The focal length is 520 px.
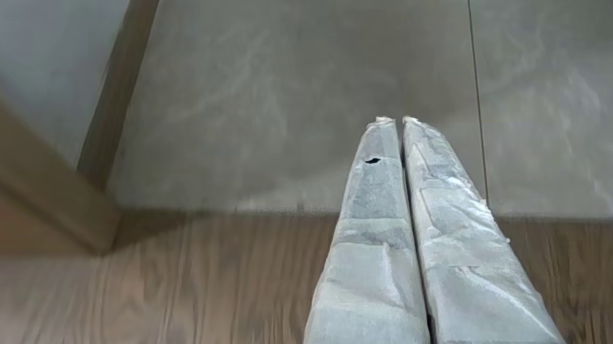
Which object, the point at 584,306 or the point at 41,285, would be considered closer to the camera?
the point at 584,306

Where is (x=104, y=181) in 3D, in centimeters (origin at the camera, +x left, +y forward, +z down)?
(31.4, 84.5, 1.4)

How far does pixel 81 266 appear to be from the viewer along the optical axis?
78.9 centimetres

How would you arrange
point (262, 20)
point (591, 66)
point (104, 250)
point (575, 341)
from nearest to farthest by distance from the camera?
point (575, 341)
point (104, 250)
point (591, 66)
point (262, 20)

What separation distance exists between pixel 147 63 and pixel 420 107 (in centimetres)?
49.1

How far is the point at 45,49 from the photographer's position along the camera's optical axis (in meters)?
0.719

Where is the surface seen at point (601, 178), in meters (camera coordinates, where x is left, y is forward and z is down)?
(-0.455, 0.766, 0.011)

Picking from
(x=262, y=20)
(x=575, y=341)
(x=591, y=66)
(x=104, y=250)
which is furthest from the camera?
(x=262, y=20)

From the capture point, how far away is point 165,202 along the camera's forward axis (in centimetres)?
82.4

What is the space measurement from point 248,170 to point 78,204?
0.806 ft

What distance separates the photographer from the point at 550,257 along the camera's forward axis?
71.9cm

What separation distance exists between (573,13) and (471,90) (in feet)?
0.896

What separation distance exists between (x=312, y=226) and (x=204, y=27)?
45.1 centimetres

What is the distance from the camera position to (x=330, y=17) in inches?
38.23

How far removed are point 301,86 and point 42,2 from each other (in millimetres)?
394

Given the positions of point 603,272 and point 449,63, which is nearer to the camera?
point 603,272

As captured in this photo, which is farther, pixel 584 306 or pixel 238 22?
pixel 238 22

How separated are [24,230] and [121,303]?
6.37 inches

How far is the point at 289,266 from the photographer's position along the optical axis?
755mm

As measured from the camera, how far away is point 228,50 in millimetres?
954

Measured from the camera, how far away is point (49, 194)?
644 mm

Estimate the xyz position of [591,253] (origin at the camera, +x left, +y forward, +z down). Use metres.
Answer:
(-0.409, 0.715, 0.117)

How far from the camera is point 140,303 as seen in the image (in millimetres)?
754
